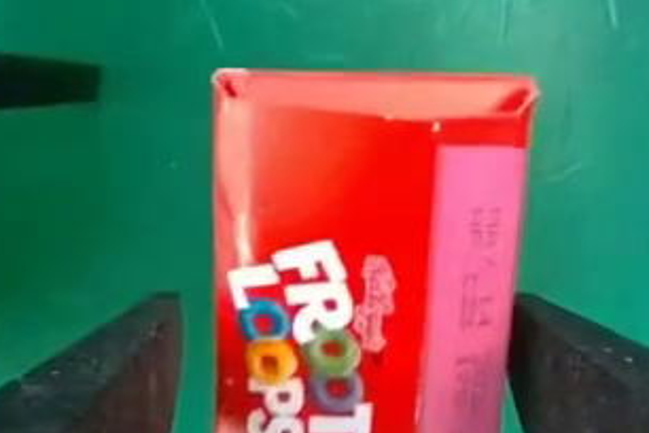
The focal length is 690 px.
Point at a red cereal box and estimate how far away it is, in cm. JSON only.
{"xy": [365, 313], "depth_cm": 9.6}
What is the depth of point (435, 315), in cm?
9.5
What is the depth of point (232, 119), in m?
0.096
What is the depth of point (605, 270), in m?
0.207
